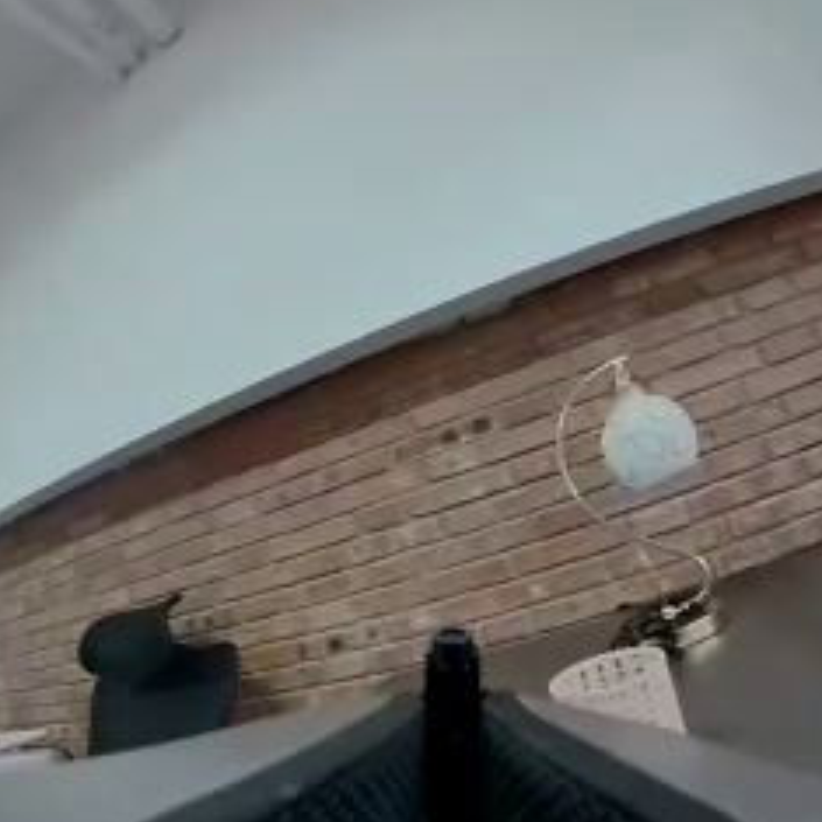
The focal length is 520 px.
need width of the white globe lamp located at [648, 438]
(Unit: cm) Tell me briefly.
12.8 cm, roughly.

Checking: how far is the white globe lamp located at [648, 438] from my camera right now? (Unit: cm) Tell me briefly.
About 66.9 cm.

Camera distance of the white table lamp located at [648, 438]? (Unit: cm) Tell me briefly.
Somewhere near 66.9 cm.

